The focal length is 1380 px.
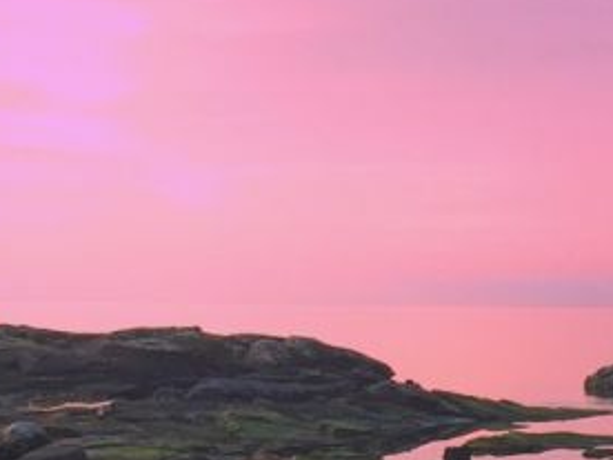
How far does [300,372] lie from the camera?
47.5 meters

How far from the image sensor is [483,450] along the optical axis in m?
34.5

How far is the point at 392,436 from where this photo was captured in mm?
39536

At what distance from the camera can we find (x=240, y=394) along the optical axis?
43.8 meters

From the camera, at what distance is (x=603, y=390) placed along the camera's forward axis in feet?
196

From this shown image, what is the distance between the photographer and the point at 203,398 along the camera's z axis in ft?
141

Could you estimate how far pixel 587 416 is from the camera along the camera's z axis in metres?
46.6

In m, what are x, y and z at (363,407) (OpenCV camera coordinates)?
(1.82, 5.69, 44.38)

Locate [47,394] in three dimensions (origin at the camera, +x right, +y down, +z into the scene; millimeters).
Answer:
(-8049, 5105, 43138)

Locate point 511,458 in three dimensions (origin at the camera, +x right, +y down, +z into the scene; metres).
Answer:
(4.85, 5.39, 32.71)

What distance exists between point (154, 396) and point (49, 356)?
4.90 metres

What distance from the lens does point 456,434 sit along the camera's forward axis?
4188 cm

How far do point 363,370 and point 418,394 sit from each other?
2.42m

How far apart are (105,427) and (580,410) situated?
1984cm

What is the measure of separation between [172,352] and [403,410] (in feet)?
26.4

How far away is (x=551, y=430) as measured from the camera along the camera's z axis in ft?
134
